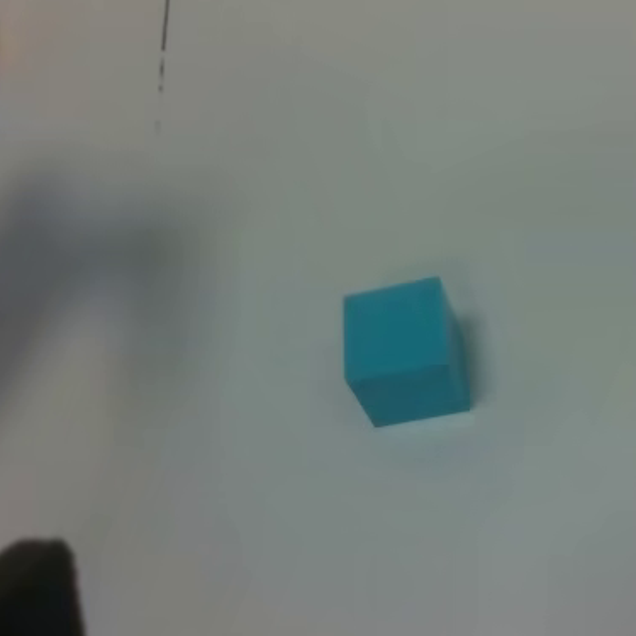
Is the cyan-blue block near (406, 370) still farther away than 130 millimetres along the line the tool tip is pointing? -> Yes
